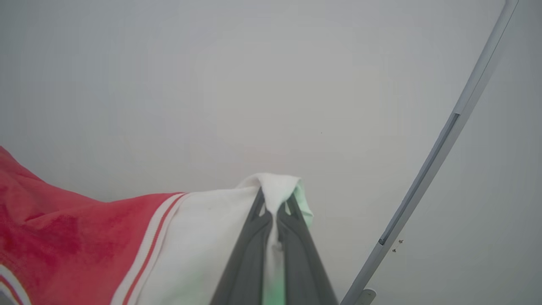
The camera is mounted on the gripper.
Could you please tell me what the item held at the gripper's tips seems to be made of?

It seems to be made of soft fabric.

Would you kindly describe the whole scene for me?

A dark two-fingered gripper is holding up a piece of red and white cloth with striped bands, and a bit of pale green shows near the fingertips. Behind it is a plain, pale grey surface. A long, thin metallic strip runs diagonally down the right side.

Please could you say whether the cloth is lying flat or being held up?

The cloth is being held up by the gripper, with the rest draping off to the left.

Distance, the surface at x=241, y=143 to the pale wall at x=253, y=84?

around 14.3 centimetres

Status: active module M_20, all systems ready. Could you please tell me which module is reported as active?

Module M_20

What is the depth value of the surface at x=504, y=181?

around 45.1 centimetres

